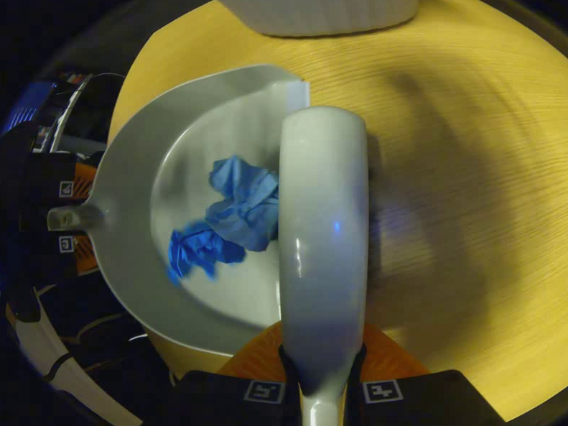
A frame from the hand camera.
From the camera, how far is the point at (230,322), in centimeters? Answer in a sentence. From the lens, the point at (230,322) is about 16.5 cm away.
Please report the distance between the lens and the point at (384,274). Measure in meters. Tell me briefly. The depth of the point at (384,274) is 0.126 m.
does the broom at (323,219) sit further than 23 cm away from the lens No.
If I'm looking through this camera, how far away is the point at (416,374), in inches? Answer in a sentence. In camera coordinates, the point at (416,374) has a depth of 2.5 in.
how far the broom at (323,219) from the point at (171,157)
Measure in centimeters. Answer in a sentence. The actual distance between the broom at (323,219) and the point at (171,157) is close to 16.9 cm.
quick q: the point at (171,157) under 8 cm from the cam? No.
